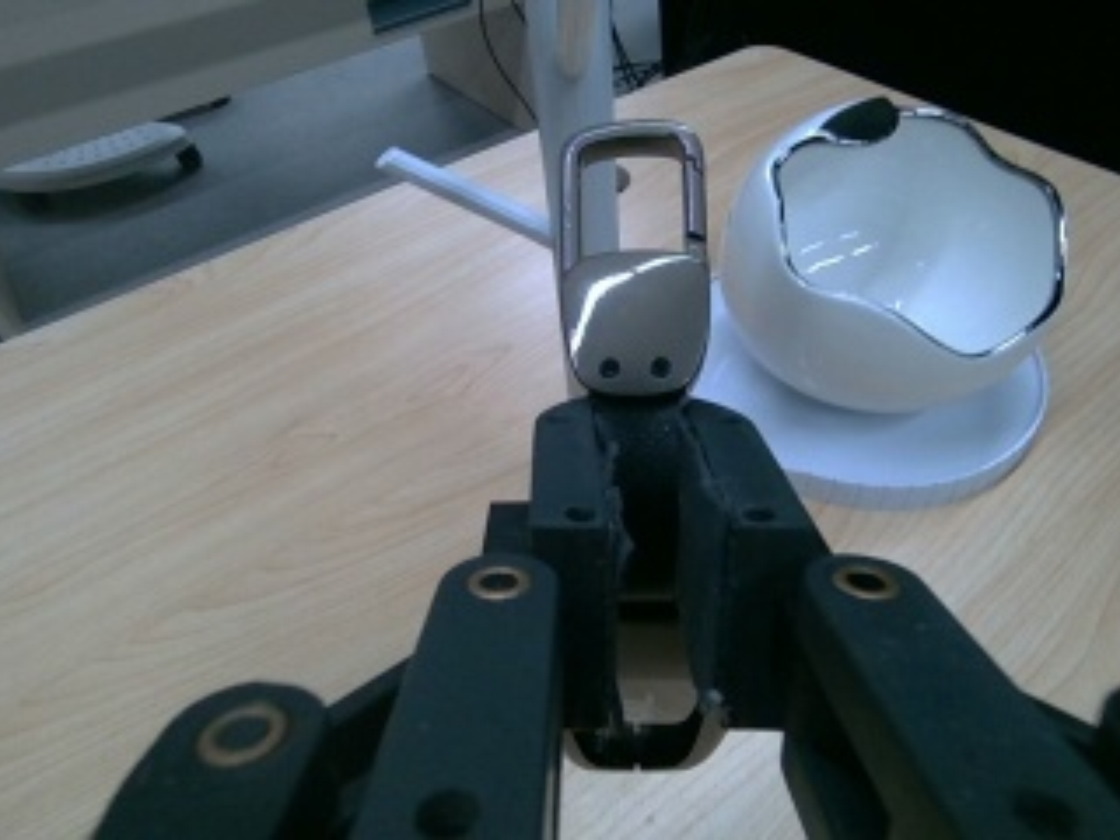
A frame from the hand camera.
Edge to edge, how wide is the bowl in inches?
about 4.8 in
Give me the range from the camera to the bowl. Measure in inches.
about 14.0 in
